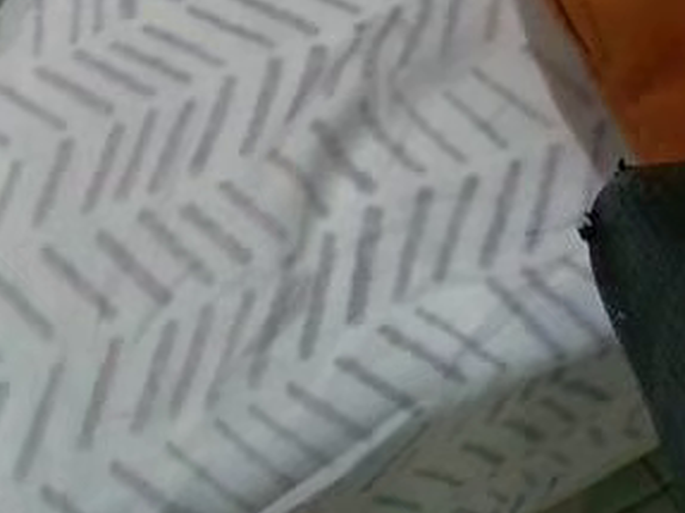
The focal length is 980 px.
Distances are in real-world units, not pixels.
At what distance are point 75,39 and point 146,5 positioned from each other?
0.096 ft

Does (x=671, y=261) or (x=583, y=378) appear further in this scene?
(x=583, y=378)

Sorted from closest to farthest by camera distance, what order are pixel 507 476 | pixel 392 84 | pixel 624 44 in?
pixel 624 44
pixel 392 84
pixel 507 476

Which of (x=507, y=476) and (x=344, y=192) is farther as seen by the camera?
(x=507, y=476)

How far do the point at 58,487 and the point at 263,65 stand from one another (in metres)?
0.152

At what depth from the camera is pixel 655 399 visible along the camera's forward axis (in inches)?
3.85

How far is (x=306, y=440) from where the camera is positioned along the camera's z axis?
29.9cm

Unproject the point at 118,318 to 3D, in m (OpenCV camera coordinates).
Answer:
(-0.070, 0.019, 0.300)

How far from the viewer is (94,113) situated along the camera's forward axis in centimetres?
32.7

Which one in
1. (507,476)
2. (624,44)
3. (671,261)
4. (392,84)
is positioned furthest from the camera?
(507,476)

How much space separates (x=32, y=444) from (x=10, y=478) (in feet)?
0.036

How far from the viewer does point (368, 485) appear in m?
0.319

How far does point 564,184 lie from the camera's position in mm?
319

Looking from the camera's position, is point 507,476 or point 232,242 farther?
point 507,476

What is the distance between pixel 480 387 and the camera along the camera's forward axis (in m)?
0.310

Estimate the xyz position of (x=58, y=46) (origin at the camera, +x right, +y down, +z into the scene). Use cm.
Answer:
(-10.5, -7.7, 34.1)

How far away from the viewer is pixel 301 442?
29.8 centimetres

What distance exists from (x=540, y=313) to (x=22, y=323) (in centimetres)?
16.1

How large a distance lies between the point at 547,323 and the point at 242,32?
14.2cm

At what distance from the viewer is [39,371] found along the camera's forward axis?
0.294 m

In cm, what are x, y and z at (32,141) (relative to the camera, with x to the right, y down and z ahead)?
(-10.8, -3.9, 32.3)

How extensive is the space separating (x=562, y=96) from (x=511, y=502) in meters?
0.179

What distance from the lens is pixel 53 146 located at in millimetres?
322
